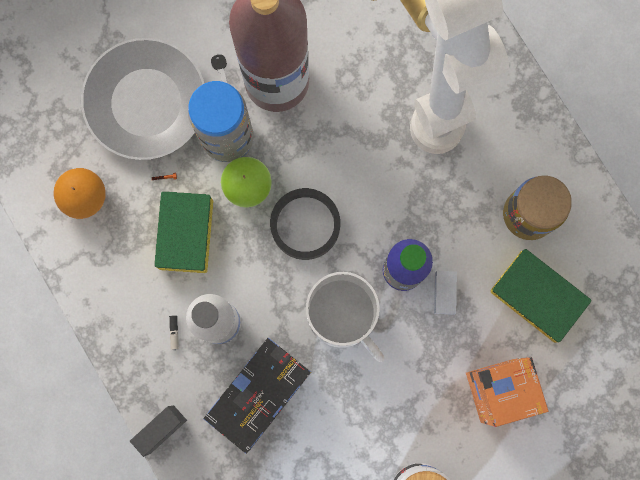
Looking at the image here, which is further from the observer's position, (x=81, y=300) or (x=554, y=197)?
(x=81, y=300)

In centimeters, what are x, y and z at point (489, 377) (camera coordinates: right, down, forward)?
(20.1, 16.3, 122.3)

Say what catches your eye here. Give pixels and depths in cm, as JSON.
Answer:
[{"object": "bottle", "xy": [213, 319], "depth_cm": 117.5}]

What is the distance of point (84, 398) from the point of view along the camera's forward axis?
2207 millimetres

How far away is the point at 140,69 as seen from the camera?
4.575 ft

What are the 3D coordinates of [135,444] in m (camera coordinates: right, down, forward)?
(-0.228, 0.252, 1.273)

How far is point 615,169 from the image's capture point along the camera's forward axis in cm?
227.2

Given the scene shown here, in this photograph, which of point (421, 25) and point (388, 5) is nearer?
point (421, 25)

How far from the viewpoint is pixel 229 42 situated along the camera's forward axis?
4.605 feet

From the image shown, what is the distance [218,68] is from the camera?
1.40 metres

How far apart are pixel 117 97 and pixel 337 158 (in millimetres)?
308

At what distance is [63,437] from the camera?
2.20 meters

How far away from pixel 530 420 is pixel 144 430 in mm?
493

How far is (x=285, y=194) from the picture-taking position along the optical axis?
135.1 centimetres

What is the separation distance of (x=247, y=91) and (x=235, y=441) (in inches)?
17.98

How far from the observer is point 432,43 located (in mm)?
1403

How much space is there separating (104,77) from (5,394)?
3.487ft
